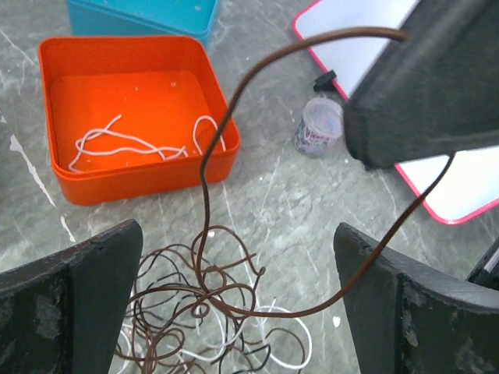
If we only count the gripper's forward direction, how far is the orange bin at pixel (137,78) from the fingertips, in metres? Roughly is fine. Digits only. 0.31
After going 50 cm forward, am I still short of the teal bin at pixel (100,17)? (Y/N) N
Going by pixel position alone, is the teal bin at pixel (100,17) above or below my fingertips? above
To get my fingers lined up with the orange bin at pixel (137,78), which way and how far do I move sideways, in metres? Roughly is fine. left 0.14
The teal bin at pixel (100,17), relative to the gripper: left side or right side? left
